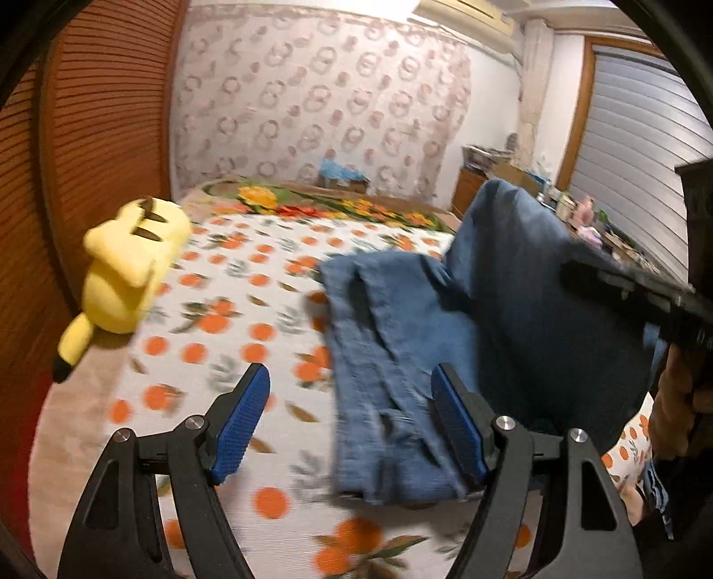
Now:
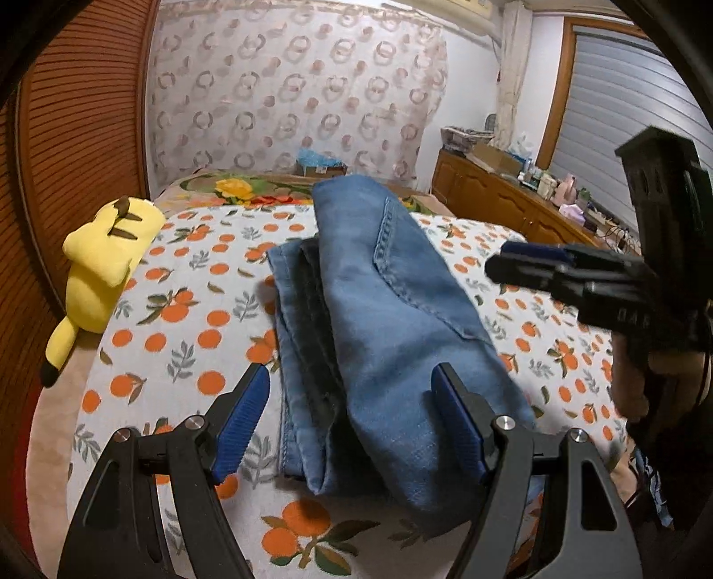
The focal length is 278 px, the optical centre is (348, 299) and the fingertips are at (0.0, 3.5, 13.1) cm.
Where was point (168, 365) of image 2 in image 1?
[209, 378]
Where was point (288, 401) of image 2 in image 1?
[345, 419]
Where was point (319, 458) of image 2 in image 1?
[376, 474]
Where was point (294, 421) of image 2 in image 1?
[351, 438]
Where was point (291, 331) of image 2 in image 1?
[346, 347]
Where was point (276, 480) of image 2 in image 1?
[332, 498]
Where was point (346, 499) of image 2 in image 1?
[401, 515]
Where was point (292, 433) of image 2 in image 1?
[349, 450]
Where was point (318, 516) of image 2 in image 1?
[371, 532]
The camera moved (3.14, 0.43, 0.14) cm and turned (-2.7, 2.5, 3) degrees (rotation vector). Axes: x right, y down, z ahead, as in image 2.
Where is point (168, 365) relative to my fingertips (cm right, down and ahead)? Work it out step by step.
Same point in image 1: (209, 378)
Lens distortion: too large to triangulate
Depth by eye: about 17.5 cm
Right of the camera: about -13.8 cm
Down from the camera: about 5.1 cm
From the fingertips = (right, down, depth) - fingertips = (-13.8, 5.1, 17.5) - (0.0, 3.5, 13.1) = (-13.8, 1.6, 4.4) cm
If I closed now, would that point be between the fingertips? no
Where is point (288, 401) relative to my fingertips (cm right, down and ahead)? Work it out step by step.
Same point in image 1: (345, 419)
Lens distortion: too large to triangulate
Depth by eye: about 16.4 cm
Right of the camera: about -3.8 cm
Down from the camera: about 6.5 cm
From the fingertips = (right, down, depth) - fingertips = (-3.8, 6.5, 16.4) - (0.0, 3.5, 13.1) = (-3.8, 3.0, 3.3) cm
If I closed now, would that point be between the fingertips? no
